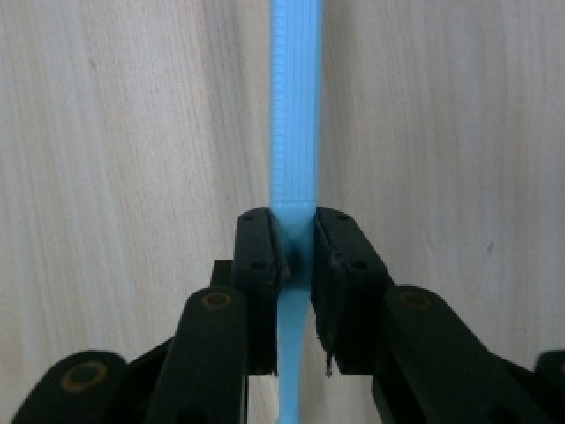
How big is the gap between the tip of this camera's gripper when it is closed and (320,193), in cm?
3.1

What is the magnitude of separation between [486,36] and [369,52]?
40 millimetres

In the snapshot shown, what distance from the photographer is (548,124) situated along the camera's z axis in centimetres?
13.9

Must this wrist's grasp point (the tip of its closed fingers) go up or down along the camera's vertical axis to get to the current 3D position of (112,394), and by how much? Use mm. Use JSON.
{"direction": "down", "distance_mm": 17}

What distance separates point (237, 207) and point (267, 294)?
0.07 meters

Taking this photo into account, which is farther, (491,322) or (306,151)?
(491,322)

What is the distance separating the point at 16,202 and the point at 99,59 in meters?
0.06

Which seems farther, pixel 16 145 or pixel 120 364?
pixel 16 145

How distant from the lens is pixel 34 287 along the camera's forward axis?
0.462 ft

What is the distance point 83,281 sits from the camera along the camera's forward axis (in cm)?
14.1

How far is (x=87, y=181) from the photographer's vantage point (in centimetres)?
13.6

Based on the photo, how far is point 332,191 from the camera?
5.49 inches

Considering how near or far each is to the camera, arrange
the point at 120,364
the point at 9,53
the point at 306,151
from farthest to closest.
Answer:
the point at 9,53 > the point at 306,151 > the point at 120,364

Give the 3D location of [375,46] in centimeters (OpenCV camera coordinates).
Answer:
(3.2, -5.7, 13.4)

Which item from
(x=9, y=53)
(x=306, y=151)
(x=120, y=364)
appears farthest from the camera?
(x=9, y=53)

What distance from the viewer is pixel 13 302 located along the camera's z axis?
141 mm

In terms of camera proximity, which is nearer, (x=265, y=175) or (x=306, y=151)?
(x=306, y=151)

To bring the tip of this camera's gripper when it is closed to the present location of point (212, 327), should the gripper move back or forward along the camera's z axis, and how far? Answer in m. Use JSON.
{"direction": "back", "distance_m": 0.053}

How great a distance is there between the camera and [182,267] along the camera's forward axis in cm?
14.1

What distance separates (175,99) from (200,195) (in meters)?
0.04

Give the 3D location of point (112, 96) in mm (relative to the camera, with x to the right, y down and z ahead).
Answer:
(-61, -41, 133)

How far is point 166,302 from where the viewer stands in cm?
14.3

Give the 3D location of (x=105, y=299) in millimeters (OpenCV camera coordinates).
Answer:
(-68, 33, 142)

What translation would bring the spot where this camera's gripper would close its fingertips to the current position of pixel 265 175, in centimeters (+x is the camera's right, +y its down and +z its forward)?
(-0.9, -2.1, 2.4)

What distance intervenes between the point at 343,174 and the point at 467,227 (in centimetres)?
4.9

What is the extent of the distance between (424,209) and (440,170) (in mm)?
15

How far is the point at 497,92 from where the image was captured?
137 millimetres
